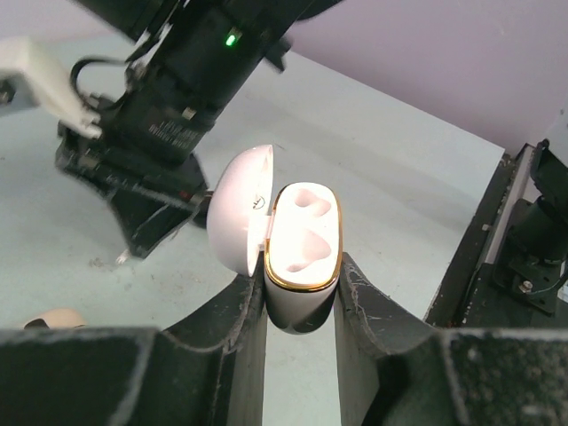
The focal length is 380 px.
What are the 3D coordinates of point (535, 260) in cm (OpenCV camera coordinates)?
(29.2, 5.5, 41.9)

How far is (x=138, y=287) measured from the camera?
339 mm

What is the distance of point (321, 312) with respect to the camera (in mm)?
112

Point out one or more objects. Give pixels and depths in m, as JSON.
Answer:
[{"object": "lid", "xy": [238, 209], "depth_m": 0.102}, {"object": "white charging case", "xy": [303, 244], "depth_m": 0.115}]

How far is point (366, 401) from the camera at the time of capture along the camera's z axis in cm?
6.0

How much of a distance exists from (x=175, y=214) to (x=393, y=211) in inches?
10.86

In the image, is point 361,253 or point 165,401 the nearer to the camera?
point 165,401

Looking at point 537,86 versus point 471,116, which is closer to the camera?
point 537,86

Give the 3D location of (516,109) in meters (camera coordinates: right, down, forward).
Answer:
(0.419, -0.187, 0.656)

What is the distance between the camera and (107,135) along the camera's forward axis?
0.840 ft

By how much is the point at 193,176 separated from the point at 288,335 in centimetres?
15.5

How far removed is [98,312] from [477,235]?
17.23 inches

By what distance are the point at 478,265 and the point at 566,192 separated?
0.402 ft

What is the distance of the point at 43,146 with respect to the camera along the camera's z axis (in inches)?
17.96

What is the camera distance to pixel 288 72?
0.734m

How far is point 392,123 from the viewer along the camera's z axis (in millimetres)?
652

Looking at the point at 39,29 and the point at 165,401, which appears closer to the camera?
the point at 165,401

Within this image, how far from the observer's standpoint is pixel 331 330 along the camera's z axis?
1.102ft
